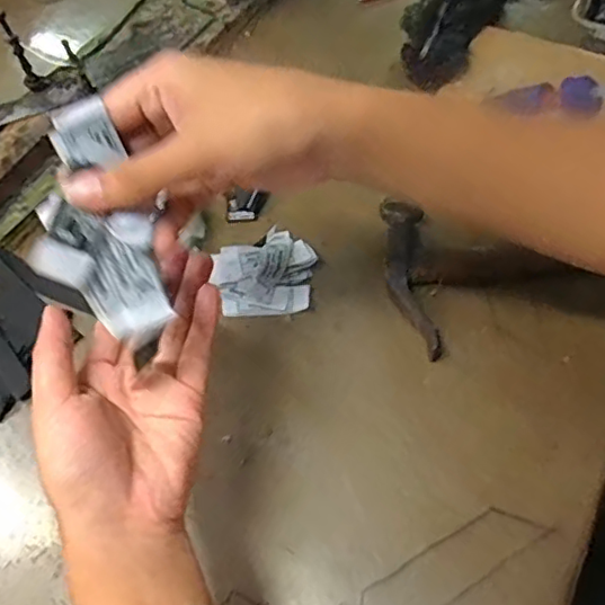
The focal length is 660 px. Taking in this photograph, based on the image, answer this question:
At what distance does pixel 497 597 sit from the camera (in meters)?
0.365

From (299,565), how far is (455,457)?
0.373 ft

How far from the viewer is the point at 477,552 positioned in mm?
379

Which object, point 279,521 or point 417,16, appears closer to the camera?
point 279,521

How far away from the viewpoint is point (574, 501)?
0.387 meters

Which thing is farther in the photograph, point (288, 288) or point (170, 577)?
point (288, 288)

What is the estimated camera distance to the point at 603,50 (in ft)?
1.810

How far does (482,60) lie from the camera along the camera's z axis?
1.883 ft

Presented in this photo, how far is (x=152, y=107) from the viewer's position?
0.280 metres

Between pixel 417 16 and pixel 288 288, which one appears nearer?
pixel 288 288

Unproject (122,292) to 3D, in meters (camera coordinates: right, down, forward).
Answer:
(-0.077, -0.005, 0.287)

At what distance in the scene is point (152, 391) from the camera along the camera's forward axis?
1.096ft

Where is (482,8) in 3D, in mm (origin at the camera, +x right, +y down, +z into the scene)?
(161, -263, 565)

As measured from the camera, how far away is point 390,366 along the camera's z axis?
17.60 inches

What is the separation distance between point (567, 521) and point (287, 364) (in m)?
0.197

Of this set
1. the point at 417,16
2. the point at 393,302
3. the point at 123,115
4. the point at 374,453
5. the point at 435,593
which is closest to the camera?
the point at 123,115

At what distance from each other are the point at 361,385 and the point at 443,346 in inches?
2.47

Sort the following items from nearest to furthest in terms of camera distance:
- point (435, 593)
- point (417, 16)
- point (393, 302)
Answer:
1. point (435, 593)
2. point (393, 302)
3. point (417, 16)

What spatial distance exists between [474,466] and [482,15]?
15.65 inches

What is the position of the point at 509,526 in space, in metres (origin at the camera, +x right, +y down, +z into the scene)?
(0.121, 0.129, 0.384)

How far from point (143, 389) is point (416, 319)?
0.639 ft

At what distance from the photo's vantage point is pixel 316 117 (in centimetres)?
26.4

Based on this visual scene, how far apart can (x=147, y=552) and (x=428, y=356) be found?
0.230m
